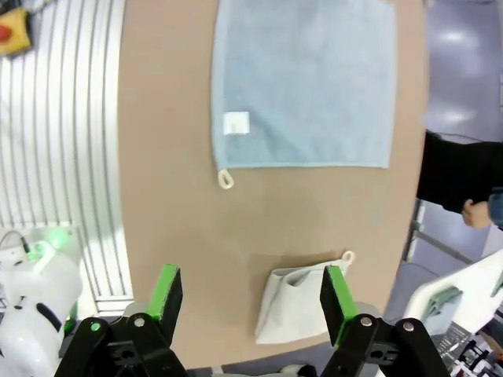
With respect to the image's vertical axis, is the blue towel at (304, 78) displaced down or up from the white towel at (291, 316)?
Up
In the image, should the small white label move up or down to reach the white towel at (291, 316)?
Down
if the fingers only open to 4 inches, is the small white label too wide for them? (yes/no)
No
